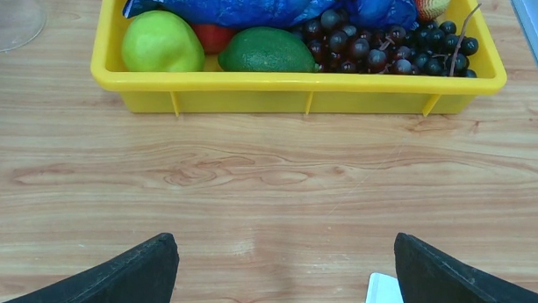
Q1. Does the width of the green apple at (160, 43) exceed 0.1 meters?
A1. No.

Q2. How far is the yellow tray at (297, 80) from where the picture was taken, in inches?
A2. 12.7 inches or so.

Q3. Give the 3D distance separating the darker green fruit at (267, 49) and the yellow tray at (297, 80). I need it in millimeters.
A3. roughly 44 millimeters

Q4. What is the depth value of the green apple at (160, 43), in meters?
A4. About 0.314 meters from the camera.

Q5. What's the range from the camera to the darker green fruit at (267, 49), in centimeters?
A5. Its depth is about 33.5 centimeters.

